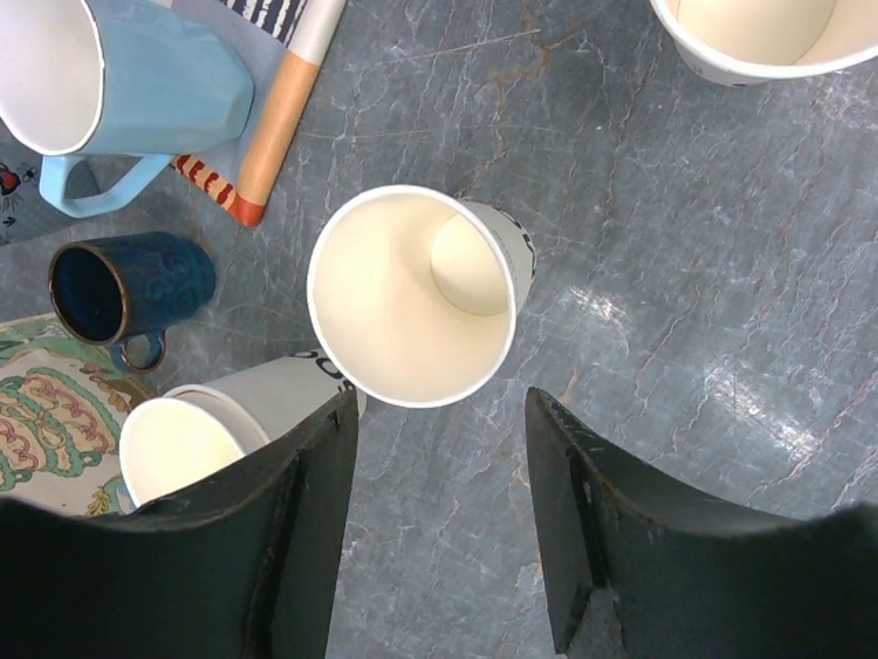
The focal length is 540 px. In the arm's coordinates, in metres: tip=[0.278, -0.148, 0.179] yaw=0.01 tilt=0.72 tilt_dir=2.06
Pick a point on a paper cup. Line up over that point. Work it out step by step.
Paper cup: pixel (421, 273)
Going straight down, the gripper lands at: (500, 345)
Error right in the picture: about -0.074 m
Error up in the picture: about 0.012 m
Picture right, in the arm's axes = (cos(yaw), sin(yaw)) = (cos(0.01), sin(0.01)) = (1.000, 0.010)
Picture up, in the arm's axes = (-sin(yaw), cos(yaw)) = (-0.010, 1.000)
Move = error right * picture right + error up * picture up = -0.074 * (1.000, 0.010) + 0.012 * (-0.010, 1.000) = (-0.074, 0.011) m
Goal = tip + move = (0.278, -0.148) + (-0.074, 0.011) = (0.204, -0.137) m
Length of the move = sqrt((-0.074)^2 + 0.011^2) = 0.075 m
Lined up already (within 0.02 m)? 0.075 >= 0.02, so no
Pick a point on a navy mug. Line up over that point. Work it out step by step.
Navy mug: pixel (141, 291)
Going straight down, the gripper lands at: (500, 345)
Error right in the picture: about -0.232 m
Error up in the picture: about 0.000 m
Picture right, in the arm's axes = (cos(yaw), sin(yaw)) = (cos(0.01), sin(0.01)) = (1.000, 0.010)
Picture up, in the arm's axes = (-sin(yaw), cos(yaw)) = (-0.010, 1.000)
Move = error right * picture right + error up * picture up = -0.232 * (1.000, 0.010) + 0.000 * (-0.010, 1.000) = (-0.232, -0.002) m
Goal = tip + move = (0.278, -0.148) + (-0.232, -0.002) = (0.046, -0.150) m
Length of the move = sqrt((-0.232)^2 + (-0.002)^2) = 0.232 m
Lined up already (within 0.02 m)? 0.232 >= 0.02, so no
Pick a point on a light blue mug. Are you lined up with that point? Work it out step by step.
Light blue mug: pixel (104, 76)
Going straight down, the gripper lands at: (500, 345)
Error right in the picture: about -0.175 m
Error up in the picture: about 0.106 m
Picture right, in the arm's axes = (cos(yaw), sin(yaw)) = (cos(0.01), sin(0.01)) = (1.000, 0.010)
Picture up, in the arm's axes = (-sin(yaw), cos(yaw)) = (-0.010, 1.000)
Move = error right * picture right + error up * picture up = -0.175 * (1.000, 0.010) + 0.106 * (-0.010, 1.000) = (-0.176, 0.104) m
Goal = tip + move = (0.278, -0.148) + (-0.176, 0.104) = (0.102, -0.044) m
Length of the move = sqrt((-0.176)^2 + 0.104^2) = 0.204 m
Lined up (within 0.02 m)? 0.204 >= 0.02, so no
